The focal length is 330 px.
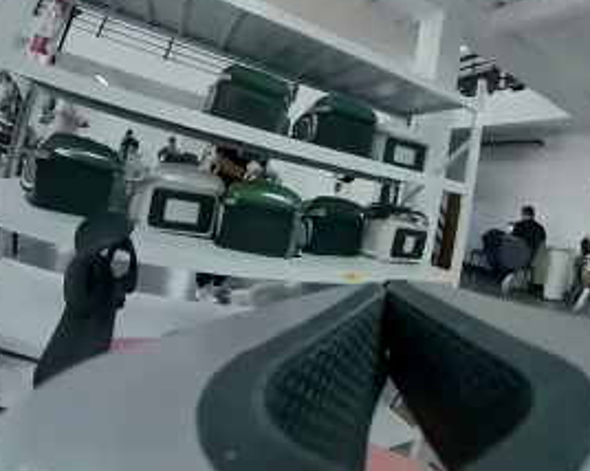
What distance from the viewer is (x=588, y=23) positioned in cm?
139.2

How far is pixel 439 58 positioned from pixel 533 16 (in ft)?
2.407

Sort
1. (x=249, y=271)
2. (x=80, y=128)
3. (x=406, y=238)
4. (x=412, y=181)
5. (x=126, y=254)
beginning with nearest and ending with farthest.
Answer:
(x=126, y=254)
(x=249, y=271)
(x=412, y=181)
(x=406, y=238)
(x=80, y=128)

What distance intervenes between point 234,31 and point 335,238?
3.119 ft

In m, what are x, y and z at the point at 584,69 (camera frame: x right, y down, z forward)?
(2.584, -1.306, 1.987)

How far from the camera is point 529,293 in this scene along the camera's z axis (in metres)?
3.846

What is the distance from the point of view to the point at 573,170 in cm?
346.7

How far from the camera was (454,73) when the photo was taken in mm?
1720

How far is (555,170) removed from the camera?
3686 mm

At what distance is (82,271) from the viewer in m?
0.624

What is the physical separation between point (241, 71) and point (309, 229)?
67.1 cm

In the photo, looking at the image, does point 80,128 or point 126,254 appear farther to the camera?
point 80,128

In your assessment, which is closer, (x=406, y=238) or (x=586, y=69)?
(x=406, y=238)

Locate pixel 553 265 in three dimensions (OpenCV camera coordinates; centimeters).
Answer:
(316.1, 61.3, 356.4)

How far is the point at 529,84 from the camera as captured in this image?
2263 millimetres

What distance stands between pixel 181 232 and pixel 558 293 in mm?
4420

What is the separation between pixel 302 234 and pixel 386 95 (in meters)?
0.831

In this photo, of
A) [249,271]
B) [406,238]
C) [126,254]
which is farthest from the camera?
[406,238]

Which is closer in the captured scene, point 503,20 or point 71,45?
point 503,20

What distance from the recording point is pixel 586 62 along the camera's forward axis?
6.169 ft

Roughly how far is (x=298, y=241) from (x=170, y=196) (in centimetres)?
48.2

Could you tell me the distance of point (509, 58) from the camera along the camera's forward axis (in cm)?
197.0

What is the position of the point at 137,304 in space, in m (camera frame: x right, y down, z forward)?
(-0.700, 0.334, 1.559)
